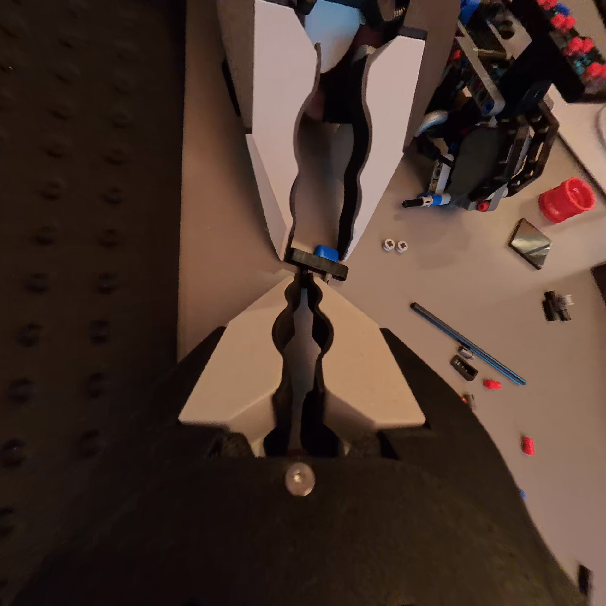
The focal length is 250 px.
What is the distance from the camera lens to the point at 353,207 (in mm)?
139

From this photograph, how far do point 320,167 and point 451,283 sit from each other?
12.6cm

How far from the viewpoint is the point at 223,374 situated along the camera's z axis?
0.248 feet

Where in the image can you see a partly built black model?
[491, 131]

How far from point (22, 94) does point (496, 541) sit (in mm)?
232

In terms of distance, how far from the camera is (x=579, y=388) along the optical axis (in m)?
0.191

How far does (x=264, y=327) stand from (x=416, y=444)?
5.8 centimetres

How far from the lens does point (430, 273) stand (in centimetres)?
18.3

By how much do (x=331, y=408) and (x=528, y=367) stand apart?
7.62 inches

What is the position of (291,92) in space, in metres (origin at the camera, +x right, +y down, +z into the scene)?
(-0.005, -0.088, 0.107)

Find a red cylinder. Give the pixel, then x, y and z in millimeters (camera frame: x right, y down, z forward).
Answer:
(565, 200), at (217, -85, 210)

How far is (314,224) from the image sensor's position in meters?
0.170

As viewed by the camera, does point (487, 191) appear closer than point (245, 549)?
No

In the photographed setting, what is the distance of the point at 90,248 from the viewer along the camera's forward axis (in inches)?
4.57

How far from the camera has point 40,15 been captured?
133 millimetres

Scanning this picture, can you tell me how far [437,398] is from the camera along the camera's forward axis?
2.74 inches

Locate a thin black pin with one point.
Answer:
[305,273]

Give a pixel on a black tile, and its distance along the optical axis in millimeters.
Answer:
(529, 243), 209 millimeters

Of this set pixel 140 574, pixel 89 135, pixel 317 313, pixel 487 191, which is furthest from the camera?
pixel 487 191

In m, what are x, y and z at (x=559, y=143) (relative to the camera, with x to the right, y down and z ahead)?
(0.256, -0.160, 0.254)
